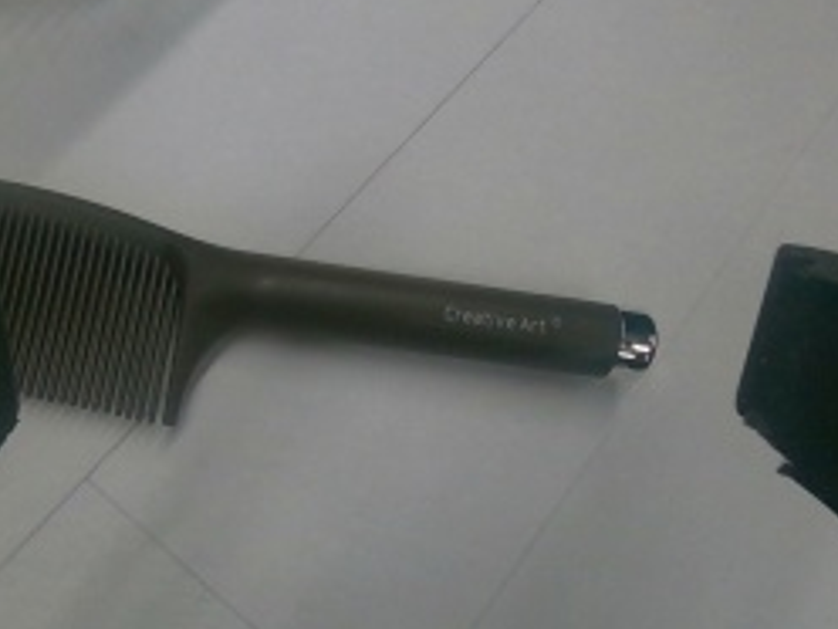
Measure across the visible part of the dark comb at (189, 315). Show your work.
Actual size ~ 4.2 cm
Endpoints: (176, 416), (200, 242)
Size in the image = sqrt((200 - 176)**2 + (416 - 242)**2) = 176 px
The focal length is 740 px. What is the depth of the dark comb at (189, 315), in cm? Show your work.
Distance = focal length * actual size / size in the image = 740 * 4.2 / 176 = 17.7 cm
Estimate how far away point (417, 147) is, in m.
0.21
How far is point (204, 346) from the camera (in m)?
0.18
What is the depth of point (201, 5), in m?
0.21
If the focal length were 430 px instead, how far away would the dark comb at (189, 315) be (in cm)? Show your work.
Distance = focal length * actual size / size in the image = 430 * 4.2 / 176 = 10.3 cm
